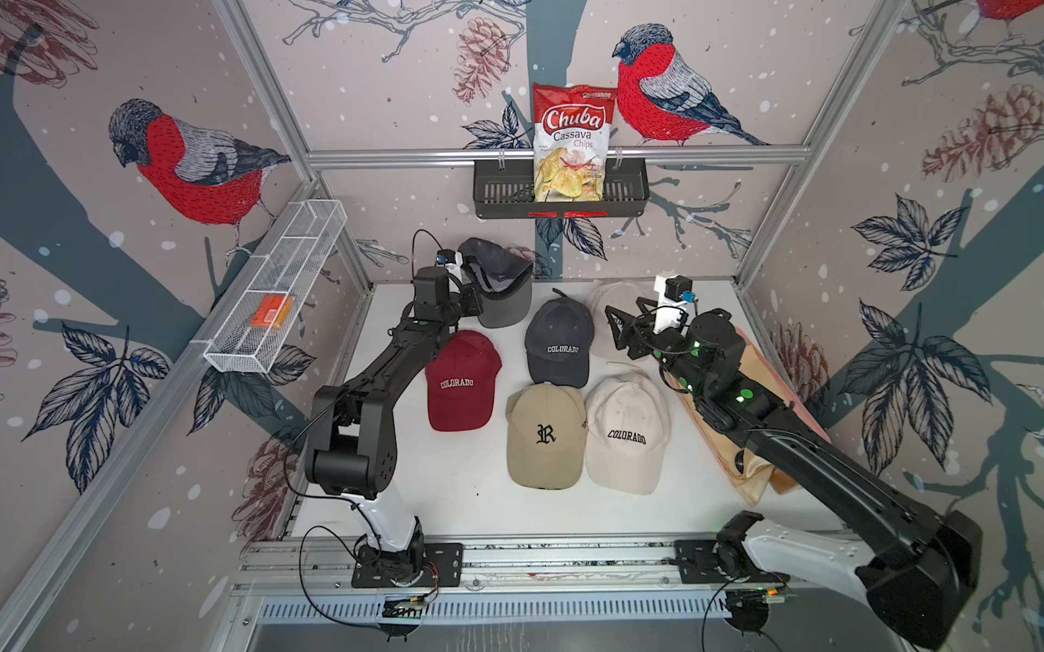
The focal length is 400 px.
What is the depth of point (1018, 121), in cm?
55.5
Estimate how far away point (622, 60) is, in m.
0.830
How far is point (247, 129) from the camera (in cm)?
78.6
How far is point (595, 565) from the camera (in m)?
0.758
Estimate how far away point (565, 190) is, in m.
0.885
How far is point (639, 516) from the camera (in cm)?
81.4
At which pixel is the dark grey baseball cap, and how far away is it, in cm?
(559, 330), 96.3 cm
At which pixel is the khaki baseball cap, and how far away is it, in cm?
(546, 422), 85.5 cm
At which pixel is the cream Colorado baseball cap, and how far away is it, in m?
(629, 422), 0.867 m
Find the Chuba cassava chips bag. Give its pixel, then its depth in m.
(571, 123), 0.866 m
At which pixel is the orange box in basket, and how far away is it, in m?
(271, 311), 0.727 m
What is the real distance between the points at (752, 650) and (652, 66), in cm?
111.1
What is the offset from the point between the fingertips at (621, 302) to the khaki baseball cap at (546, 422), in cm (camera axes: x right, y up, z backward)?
-13.1, -25.5, -14.2
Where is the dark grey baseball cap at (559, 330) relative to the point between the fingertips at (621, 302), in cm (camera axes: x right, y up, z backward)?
-9.7, -6.1, -25.0
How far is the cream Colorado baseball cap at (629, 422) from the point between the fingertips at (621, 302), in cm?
30.5
